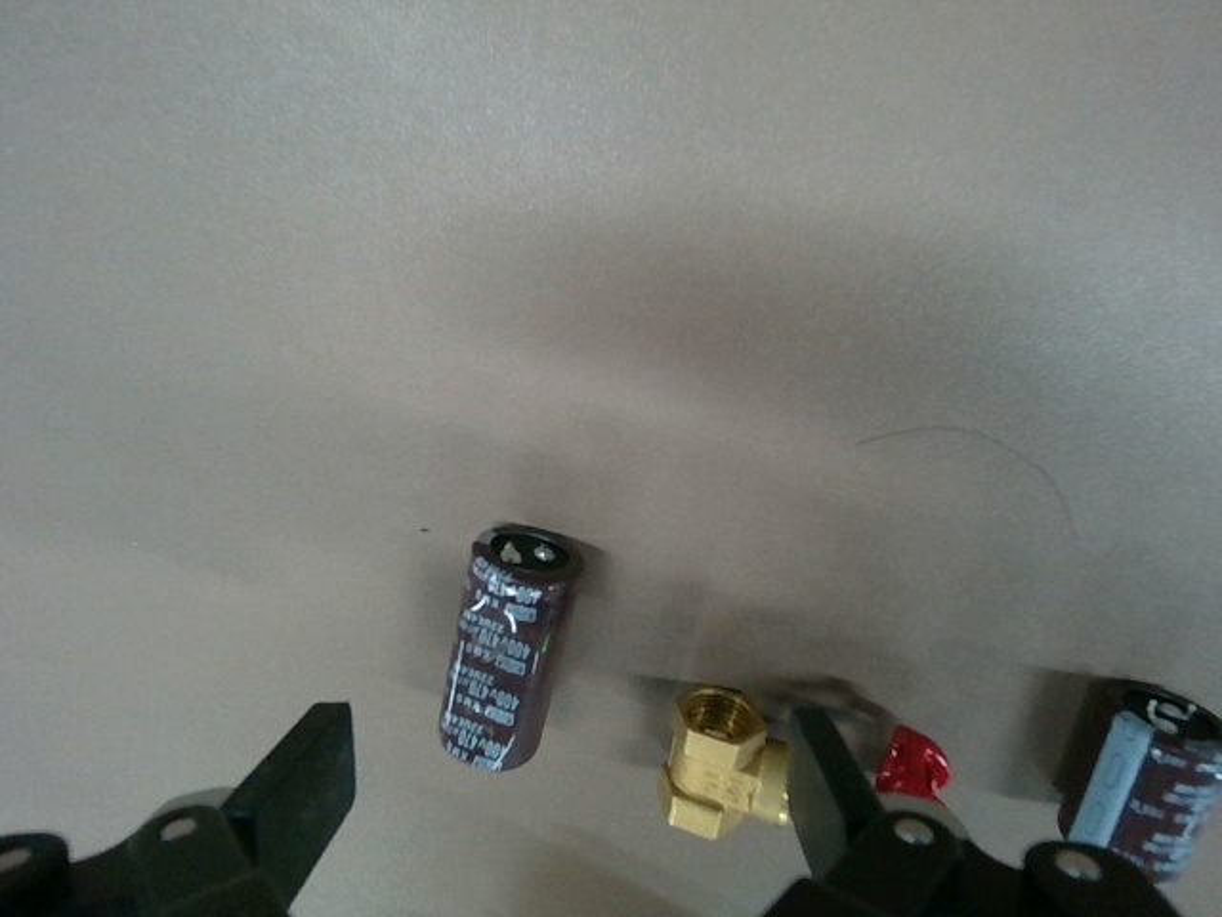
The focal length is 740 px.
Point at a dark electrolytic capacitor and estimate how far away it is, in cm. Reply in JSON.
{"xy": [524, 572], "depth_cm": 18.4}
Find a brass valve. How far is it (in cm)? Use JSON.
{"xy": [728, 772], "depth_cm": 20.2}
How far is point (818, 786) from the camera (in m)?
0.13
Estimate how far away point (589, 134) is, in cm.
17.4
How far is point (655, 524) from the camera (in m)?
0.20
